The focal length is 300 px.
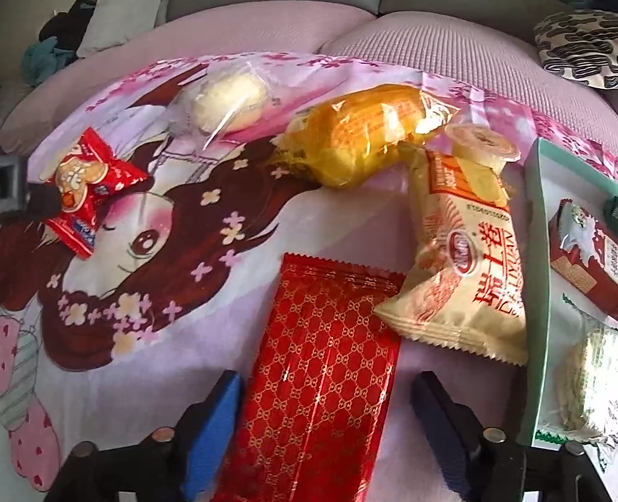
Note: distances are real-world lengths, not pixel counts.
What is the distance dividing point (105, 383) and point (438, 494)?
0.519 feet

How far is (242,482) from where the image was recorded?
84 millimetres

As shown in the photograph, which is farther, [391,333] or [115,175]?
[115,175]

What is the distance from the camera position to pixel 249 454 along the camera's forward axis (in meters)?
0.090

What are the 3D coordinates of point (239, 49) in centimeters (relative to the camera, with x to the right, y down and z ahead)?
(-11.1, -32.4, 38.9)

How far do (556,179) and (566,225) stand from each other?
81 mm

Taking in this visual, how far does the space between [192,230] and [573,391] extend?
0.203m

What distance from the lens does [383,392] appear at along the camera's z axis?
9.9 cm

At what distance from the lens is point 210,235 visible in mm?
154

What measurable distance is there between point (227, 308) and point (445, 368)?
3.88 inches

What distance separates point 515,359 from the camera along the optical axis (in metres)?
0.092

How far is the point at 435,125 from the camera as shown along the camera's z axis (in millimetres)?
155

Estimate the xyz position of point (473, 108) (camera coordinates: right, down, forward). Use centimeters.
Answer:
(14.7, -13.8, 22.5)

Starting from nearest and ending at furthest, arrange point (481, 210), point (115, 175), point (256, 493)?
point (256, 493) → point (481, 210) → point (115, 175)

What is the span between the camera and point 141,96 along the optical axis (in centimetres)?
27.0

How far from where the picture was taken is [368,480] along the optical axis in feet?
0.271

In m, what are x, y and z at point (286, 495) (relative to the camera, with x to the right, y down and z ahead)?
(-0.010, 0.085, 0.080)

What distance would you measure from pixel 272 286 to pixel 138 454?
9.1 cm

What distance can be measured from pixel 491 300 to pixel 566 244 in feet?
0.249

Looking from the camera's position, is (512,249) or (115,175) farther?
(115,175)

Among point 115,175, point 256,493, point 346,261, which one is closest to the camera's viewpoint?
point 256,493

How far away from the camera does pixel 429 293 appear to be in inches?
3.69

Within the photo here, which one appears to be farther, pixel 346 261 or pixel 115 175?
pixel 115 175
